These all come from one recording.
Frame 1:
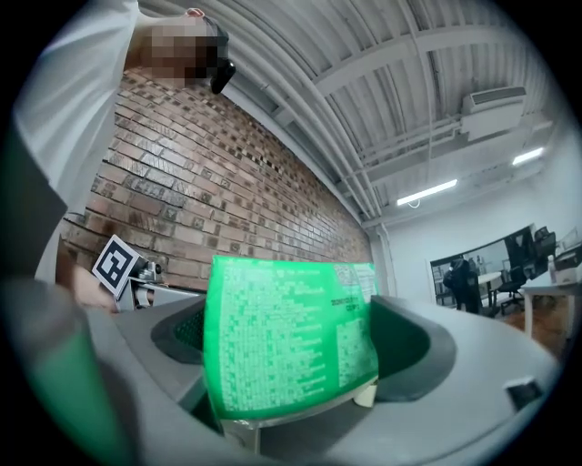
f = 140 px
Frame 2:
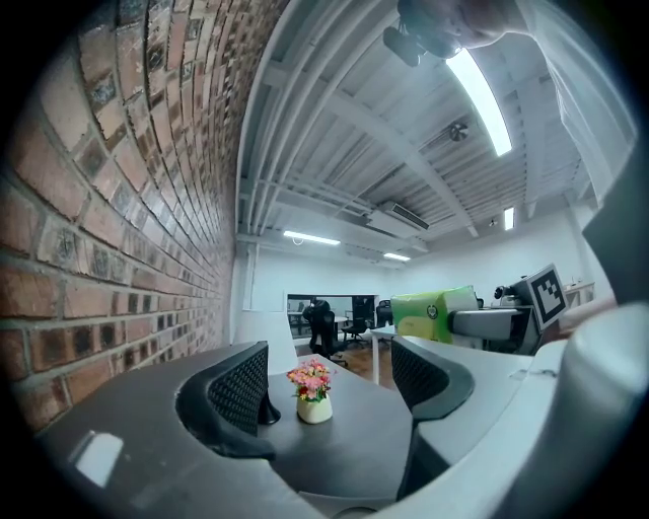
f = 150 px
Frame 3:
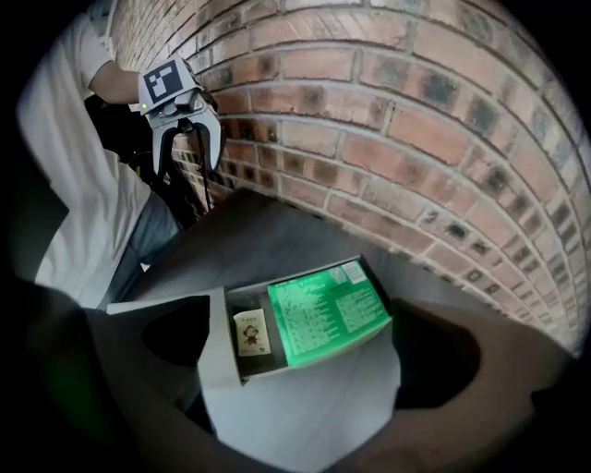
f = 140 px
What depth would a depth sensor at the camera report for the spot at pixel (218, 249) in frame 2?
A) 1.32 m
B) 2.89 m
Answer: A
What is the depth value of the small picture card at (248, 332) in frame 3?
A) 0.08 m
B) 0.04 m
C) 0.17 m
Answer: C
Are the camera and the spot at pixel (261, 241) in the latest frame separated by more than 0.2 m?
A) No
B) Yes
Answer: B
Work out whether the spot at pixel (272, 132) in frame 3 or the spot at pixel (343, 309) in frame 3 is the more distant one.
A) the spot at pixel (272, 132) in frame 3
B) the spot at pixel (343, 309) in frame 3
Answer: A
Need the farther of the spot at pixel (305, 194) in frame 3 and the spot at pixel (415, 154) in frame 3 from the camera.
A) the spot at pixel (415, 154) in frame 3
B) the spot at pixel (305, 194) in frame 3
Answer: B
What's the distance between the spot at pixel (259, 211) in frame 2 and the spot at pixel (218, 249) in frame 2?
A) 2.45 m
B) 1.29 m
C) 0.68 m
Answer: B
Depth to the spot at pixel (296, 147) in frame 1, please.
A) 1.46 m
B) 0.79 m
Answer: A
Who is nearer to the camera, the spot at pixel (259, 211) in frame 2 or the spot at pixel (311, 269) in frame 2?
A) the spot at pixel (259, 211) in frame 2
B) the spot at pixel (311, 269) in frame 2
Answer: A
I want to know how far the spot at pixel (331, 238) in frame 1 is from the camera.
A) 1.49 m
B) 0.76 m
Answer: A
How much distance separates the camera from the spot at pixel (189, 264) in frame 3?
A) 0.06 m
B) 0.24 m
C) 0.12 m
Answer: B
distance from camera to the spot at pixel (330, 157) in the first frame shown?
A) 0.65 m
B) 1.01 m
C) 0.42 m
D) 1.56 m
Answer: D
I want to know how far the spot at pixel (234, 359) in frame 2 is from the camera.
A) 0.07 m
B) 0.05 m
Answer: A
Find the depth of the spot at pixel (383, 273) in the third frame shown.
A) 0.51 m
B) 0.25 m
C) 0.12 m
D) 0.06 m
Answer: B
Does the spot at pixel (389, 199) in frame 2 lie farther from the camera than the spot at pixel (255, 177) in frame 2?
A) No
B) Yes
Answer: B
